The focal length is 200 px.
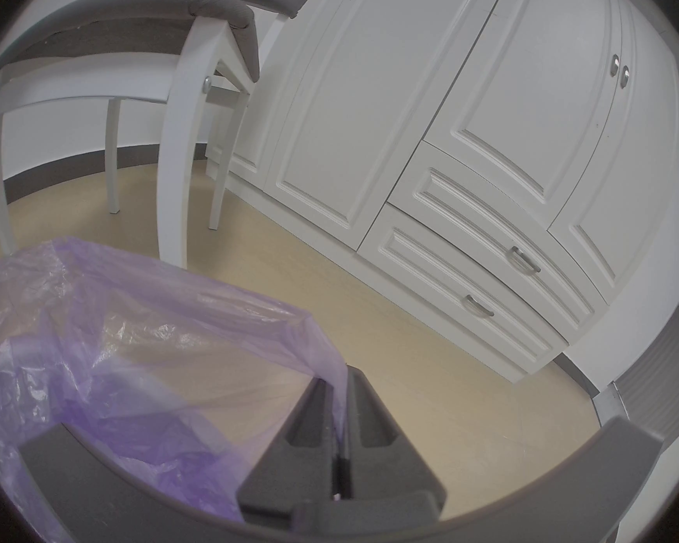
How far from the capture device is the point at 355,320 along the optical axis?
52.0cm

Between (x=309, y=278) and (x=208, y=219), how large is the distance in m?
0.38

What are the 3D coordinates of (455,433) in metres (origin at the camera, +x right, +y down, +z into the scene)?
(0.269, 0.376, 0.354)

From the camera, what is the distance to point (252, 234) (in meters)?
0.60

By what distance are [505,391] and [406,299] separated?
512mm

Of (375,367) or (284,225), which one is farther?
(284,225)

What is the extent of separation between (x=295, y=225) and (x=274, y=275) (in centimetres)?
24.4

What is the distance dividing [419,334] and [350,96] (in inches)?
28.00

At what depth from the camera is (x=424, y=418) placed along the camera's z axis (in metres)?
0.36

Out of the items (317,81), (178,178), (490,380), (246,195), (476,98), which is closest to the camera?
(178,178)

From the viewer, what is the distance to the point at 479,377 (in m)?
0.54

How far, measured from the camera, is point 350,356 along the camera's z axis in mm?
426

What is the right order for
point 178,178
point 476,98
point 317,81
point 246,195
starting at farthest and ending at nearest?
point 246,195
point 317,81
point 476,98
point 178,178

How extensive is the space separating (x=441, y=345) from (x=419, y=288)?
0.21m

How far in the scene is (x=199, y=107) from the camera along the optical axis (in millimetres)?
106

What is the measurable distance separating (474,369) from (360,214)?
2.039 ft

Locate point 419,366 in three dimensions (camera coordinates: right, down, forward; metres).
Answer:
(0.210, 0.250, 0.482)

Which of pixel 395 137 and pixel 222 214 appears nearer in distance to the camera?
pixel 395 137

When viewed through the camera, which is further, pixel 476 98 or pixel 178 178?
pixel 476 98

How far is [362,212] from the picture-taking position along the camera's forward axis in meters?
0.56

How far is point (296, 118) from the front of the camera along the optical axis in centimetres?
51.0

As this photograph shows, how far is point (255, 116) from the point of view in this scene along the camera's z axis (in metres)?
0.55

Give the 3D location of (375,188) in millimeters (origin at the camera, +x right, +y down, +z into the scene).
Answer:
(98, -224, 518)
